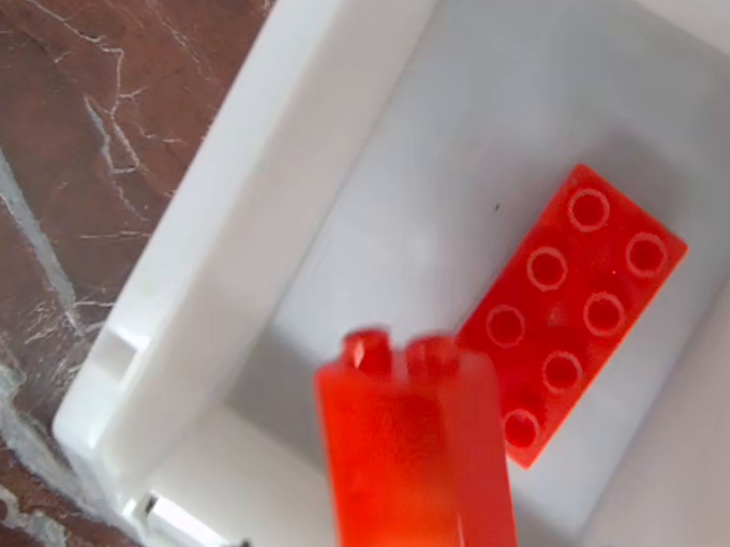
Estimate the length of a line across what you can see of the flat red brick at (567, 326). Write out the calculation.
True span ≈ 3.2 cm
Opposite edges: (498, 276), (611, 358)
Apparent span = √((611 - 498)² + (358 - 276)²) = 140 px
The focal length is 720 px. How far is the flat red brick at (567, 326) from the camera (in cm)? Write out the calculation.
Depth = focal length · true span / apparent span = 720 · 3.2 / 140 = 16.5 cm
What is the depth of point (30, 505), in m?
0.213
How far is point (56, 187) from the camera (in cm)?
21.3
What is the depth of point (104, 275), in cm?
21.1
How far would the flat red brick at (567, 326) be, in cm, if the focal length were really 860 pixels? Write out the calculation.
Depth = focal length · true span / apparent span = 860 · 3.2 / 140 = 19.7 cm
